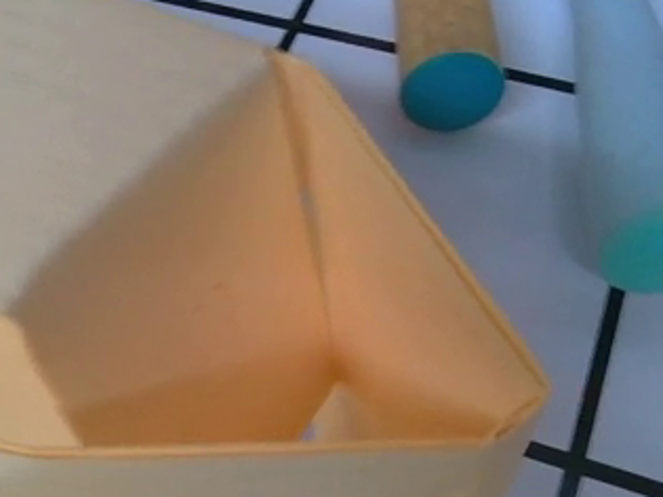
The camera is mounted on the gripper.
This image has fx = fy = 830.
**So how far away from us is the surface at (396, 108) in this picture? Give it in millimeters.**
223 millimeters.

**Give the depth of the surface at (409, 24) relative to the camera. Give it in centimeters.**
21.3 centimeters.

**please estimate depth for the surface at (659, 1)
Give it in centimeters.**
24.1 centimeters.

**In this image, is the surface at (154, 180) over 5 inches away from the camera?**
No.

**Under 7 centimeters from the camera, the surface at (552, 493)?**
No.

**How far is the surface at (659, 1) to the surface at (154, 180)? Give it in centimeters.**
19.5 centimeters.

